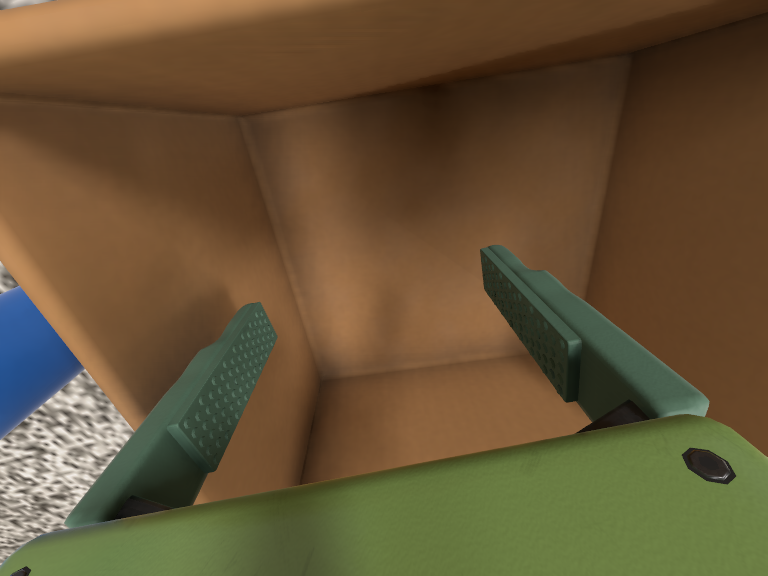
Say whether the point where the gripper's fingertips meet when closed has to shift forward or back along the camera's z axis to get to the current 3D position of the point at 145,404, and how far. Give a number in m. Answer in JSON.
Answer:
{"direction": "back", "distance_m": 0.042}

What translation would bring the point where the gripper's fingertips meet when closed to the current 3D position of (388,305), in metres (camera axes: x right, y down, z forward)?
(0.010, 0.013, 0.138)

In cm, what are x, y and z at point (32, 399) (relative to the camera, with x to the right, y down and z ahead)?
(-18.5, 5.9, 16.0)

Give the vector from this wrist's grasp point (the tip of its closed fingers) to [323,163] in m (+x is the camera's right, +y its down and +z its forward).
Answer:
(-0.039, -0.096, 0.079)

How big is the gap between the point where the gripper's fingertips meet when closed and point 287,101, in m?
0.124

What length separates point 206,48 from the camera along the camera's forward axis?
0.066 meters

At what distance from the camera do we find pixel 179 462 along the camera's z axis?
0.280 feet

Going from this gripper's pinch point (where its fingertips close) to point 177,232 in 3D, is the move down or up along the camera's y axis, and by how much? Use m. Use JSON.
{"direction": "up", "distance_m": 0.028}

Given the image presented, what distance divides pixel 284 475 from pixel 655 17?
0.288 metres

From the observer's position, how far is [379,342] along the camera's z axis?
30.3 cm

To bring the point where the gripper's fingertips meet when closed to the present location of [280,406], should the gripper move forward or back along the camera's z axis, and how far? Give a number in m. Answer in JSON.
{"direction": "forward", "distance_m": 0.065}

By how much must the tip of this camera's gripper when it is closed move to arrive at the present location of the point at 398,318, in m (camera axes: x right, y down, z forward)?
(0.019, 0.025, 0.145)

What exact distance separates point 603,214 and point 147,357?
1.002 ft

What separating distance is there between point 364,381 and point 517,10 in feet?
0.954

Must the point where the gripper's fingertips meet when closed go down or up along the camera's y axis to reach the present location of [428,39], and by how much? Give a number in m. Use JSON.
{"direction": "up", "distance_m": 0.075}

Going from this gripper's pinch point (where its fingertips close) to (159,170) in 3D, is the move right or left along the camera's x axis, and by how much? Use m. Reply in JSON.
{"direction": "left", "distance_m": 0.088}

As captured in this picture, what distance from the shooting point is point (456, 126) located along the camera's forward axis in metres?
0.217

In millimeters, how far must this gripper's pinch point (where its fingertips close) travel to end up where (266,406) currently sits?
108

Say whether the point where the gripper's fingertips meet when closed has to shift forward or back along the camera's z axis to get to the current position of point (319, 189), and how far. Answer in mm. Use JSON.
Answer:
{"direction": "forward", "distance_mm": 88}

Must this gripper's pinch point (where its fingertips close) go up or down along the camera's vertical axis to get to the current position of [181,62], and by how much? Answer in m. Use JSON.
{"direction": "up", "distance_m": 0.058}
